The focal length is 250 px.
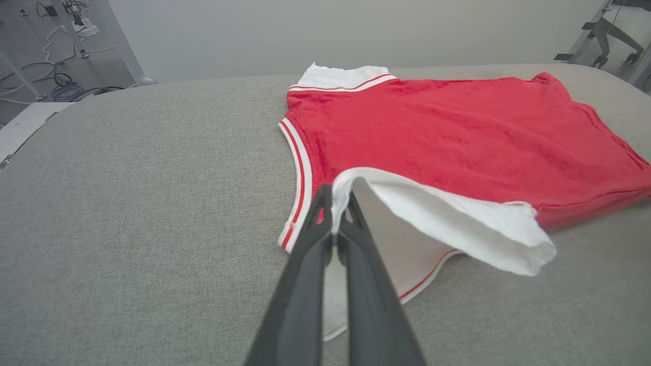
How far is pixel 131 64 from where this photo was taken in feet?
1.85

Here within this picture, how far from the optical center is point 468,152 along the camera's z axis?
0.27m

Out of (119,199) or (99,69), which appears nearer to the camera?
(119,199)

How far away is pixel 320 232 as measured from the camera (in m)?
0.08

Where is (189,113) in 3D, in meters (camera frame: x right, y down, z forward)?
(-0.173, -0.079, 0.315)

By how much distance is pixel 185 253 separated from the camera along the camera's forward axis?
19.9cm

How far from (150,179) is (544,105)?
0.52 meters

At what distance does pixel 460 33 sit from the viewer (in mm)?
607

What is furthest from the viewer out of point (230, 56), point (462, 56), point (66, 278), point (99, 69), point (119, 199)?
point (99, 69)

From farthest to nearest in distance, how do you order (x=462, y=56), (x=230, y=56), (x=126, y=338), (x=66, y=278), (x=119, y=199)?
(x=462, y=56)
(x=230, y=56)
(x=119, y=199)
(x=66, y=278)
(x=126, y=338)

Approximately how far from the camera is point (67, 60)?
1169 millimetres

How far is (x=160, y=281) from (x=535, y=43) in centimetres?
96.2

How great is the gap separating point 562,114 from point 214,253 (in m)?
0.47

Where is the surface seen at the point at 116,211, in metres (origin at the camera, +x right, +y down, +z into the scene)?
(-0.192, 0.034, 0.222)

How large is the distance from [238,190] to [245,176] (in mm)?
18

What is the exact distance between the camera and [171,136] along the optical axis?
0.930 ft

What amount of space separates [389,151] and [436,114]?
4.11 inches

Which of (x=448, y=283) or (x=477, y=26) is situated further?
(x=477, y=26)

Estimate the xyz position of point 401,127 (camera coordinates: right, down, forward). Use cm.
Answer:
(9.1, -5.6, 29.7)

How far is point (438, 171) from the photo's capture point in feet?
0.84

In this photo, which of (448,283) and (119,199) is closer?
(448,283)

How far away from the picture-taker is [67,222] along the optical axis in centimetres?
21.5

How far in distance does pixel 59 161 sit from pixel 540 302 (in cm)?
49.3
